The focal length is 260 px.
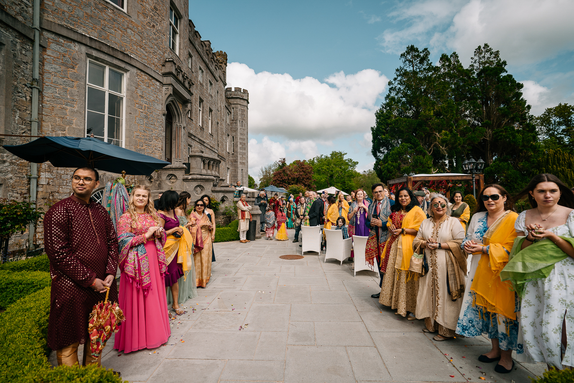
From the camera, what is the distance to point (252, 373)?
8.83 ft

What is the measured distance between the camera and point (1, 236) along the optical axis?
4.98 metres

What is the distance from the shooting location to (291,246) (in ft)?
33.7

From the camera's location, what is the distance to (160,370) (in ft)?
9.00

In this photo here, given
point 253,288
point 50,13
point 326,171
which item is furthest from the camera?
point 326,171

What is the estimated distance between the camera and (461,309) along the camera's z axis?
3156 millimetres

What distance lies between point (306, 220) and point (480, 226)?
7.87 m

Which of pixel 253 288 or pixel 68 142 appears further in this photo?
pixel 253 288

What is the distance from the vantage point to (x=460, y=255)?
3.38 m

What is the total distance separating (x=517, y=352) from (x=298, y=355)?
228 cm

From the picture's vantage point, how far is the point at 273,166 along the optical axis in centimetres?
5822

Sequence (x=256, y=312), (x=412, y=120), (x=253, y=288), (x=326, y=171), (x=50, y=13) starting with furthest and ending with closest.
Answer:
(x=326, y=171), (x=412, y=120), (x=50, y=13), (x=253, y=288), (x=256, y=312)

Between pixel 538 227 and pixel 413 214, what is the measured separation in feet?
5.56

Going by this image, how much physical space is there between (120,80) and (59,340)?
33.1 feet

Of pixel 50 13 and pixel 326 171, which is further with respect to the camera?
pixel 326 171

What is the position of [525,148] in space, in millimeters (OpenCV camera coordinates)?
(22152, -4019, 23984)

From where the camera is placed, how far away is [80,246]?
2412 millimetres

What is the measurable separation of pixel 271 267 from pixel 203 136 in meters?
13.5

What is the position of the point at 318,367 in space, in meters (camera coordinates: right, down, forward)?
(0.34, 1.90, 2.78)

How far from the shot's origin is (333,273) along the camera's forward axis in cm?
653

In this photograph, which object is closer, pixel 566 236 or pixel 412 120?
pixel 566 236

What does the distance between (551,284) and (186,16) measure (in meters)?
17.2

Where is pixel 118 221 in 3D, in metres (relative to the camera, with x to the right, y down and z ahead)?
(-2.07, 0.37, 3.16)
